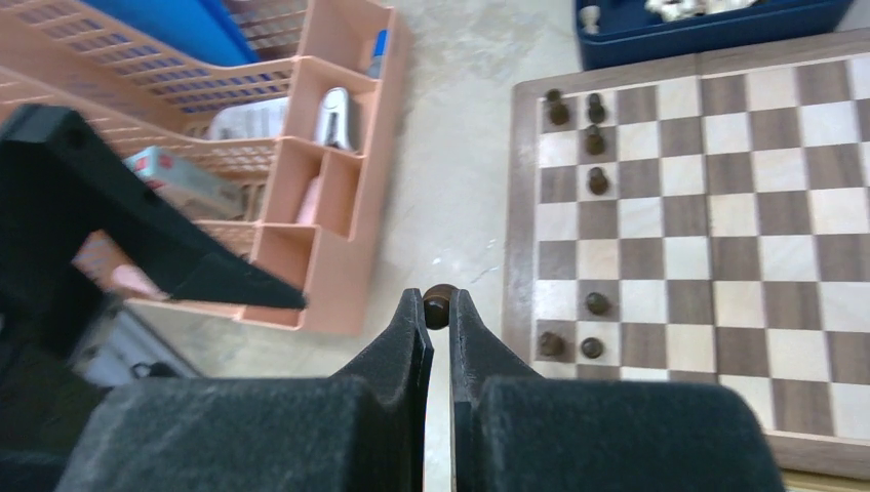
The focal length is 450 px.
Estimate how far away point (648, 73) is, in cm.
34.6
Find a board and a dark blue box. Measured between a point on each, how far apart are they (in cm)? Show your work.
Board: pixel (717, 243), depth ≈ 30.2 cm
Dark blue box: pixel (635, 38), depth ≈ 32.8 cm
Offset in the image plane ≈ 15.9 cm
Depth offset = 32.8 - 30.2 = 2.6 cm
Distance = √(offset in the image plane² + depth offset²) = √(15.9² + 2.6²) = 16.1 cm
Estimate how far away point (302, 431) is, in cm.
3.2
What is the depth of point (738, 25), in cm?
30.9
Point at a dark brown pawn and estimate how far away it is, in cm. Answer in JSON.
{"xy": [557, 110], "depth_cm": 35.3}
